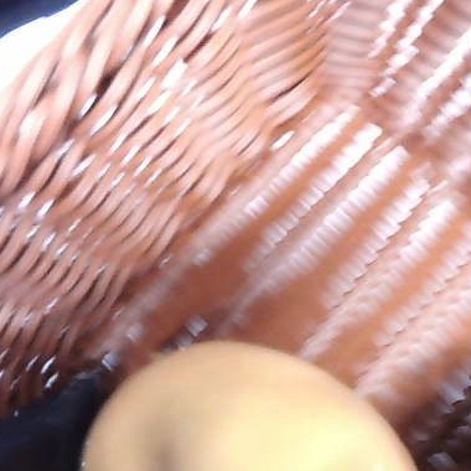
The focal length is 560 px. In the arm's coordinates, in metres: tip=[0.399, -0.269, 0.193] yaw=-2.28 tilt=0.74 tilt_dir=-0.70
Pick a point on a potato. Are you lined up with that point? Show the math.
Potato: at (255, 467)
Where the gripper would land if lowered vertically: (288, 389)
Error right in the image ≈ -0.005 m
Error up in the image ≈ -0.019 m
Image right, in the arm's axes = (cos(yaw), sin(yaw)) = (cos(-2.28), sin(-2.28)) = (-0.651, -0.759)
Image up, in the arm's axes = (-sin(yaw), cos(yaw)) = (0.759, -0.651)
Move = error right × image right + error up × image up = -0.005 × (-0.651, -0.759) + (-0.019) × (0.759, -0.651) = (-0.011, 0.016) m
Goal = tip + move = (0.399, -0.269) + (-0.011, 0.016) = (0.388, -0.253) m
Distance to move = √((-0.011)² + 0.016²) = 0.019 m
Lined up (within 0.02 m)? 0.019 < 0.02, so yes
